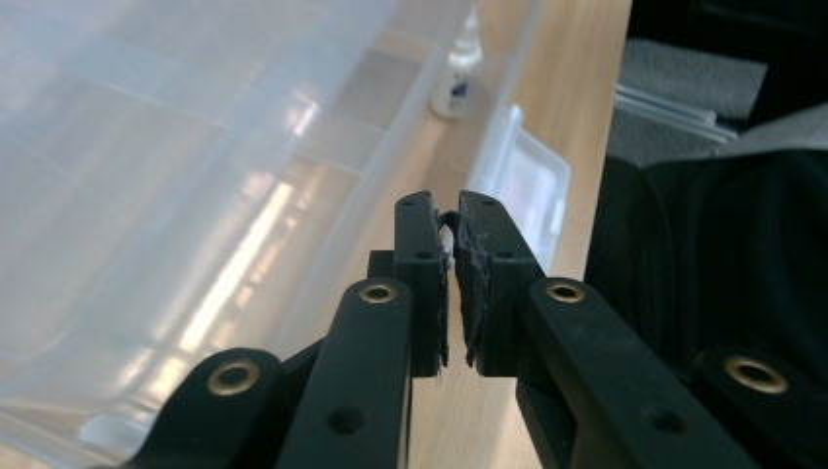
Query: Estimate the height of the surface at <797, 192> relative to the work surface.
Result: Its height is 4.3 cm.
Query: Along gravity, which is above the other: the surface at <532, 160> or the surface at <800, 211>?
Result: The surface at <532, 160> is higher.
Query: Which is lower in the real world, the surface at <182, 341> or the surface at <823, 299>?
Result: It's the surface at <182, 341>.
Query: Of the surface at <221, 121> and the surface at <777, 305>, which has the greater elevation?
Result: It's the surface at <777, 305>.
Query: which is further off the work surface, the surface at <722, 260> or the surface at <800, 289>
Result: It's the surface at <800, 289>.
